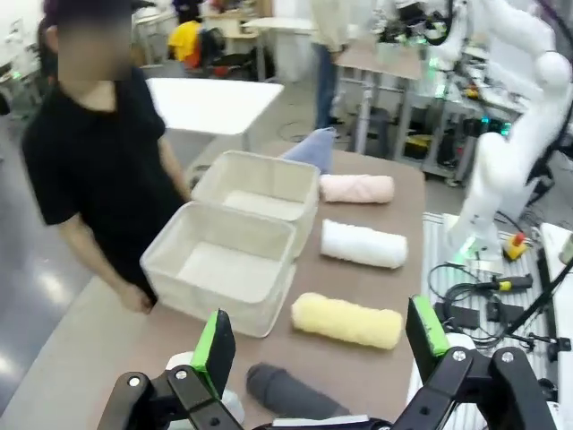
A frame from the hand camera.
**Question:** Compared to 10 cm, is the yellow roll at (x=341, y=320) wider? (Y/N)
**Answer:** N.

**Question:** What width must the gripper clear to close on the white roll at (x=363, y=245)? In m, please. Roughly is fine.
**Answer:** 0.09 m.

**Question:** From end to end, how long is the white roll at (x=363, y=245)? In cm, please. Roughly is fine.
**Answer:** 21 cm.

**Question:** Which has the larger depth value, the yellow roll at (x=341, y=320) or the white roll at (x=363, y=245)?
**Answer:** The white roll.

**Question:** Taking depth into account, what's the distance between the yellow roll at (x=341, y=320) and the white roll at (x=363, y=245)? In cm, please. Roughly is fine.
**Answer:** 21 cm.

